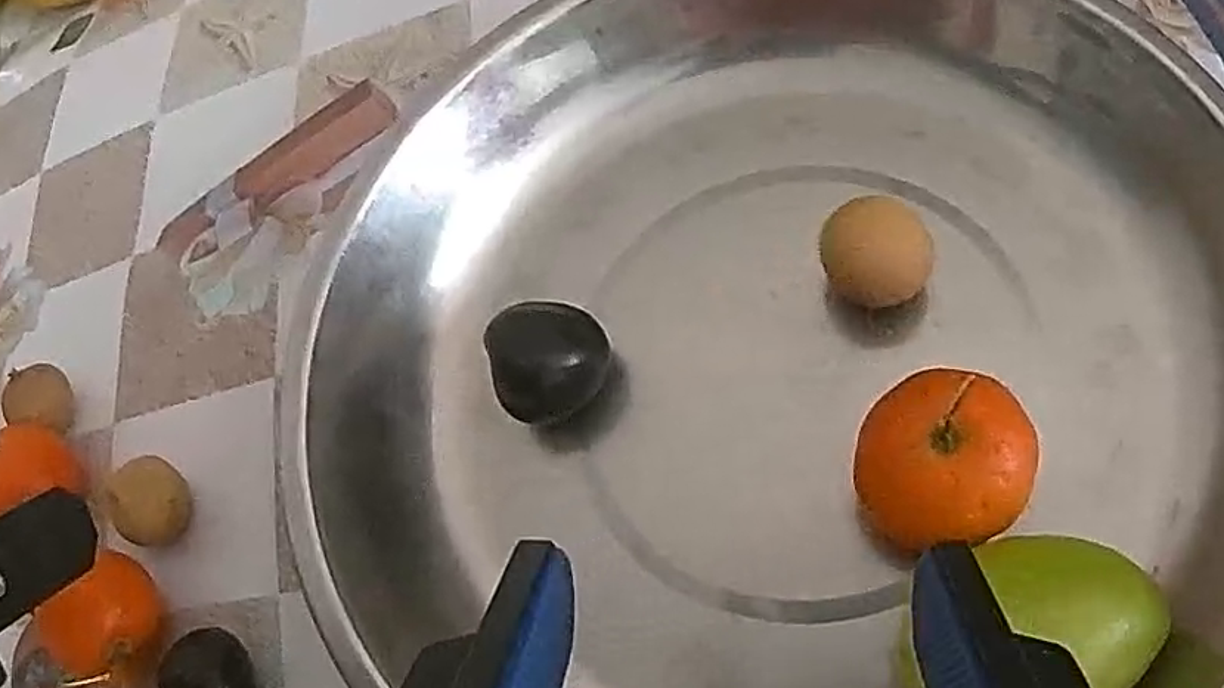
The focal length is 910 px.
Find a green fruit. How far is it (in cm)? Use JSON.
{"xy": [1094, 619], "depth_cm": 14.6}
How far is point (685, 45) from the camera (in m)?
0.242
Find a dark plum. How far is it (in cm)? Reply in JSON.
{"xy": [548, 359], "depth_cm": 19.8}
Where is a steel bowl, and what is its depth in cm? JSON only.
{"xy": [387, 263], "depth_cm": 21.4}
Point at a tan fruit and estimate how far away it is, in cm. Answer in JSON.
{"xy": [876, 251], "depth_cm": 19.9}
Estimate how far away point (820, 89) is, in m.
0.243
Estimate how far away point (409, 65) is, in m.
0.272
